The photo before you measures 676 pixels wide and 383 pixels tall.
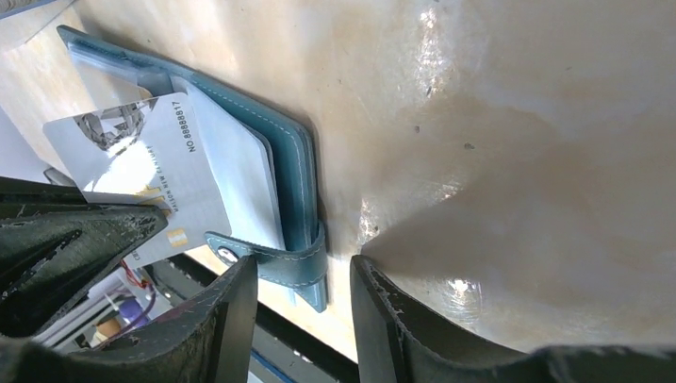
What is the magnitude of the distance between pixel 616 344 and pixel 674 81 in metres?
0.062

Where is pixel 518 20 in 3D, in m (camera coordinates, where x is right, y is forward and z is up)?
(0.030, 0.070, 0.028)

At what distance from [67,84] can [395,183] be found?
0.274 meters

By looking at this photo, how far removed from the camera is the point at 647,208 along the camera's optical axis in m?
0.073

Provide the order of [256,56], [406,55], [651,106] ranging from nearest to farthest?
[651,106]
[406,55]
[256,56]

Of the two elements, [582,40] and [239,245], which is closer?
[582,40]

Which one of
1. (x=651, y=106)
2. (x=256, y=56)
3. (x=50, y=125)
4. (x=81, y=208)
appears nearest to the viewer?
(x=651, y=106)

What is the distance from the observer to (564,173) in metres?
0.080

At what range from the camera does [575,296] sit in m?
0.094

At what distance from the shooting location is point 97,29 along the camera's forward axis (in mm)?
188

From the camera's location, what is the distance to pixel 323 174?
0.434 ft

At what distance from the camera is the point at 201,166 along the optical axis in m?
0.173

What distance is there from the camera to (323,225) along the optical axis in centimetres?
14.6

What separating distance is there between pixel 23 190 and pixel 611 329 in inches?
8.02

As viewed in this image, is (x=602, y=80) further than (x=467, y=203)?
No

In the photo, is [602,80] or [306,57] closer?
[602,80]

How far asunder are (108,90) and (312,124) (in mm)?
128

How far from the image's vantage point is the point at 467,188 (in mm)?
97

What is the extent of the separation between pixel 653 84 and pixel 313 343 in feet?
0.775

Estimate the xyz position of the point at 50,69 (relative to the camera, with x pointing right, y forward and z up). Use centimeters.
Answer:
(-20.8, 28.4, 8.8)

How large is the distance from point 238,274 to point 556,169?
0.084 metres

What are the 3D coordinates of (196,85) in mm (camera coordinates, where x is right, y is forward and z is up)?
(-51, 145, 38)

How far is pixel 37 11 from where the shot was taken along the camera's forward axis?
0.229 metres
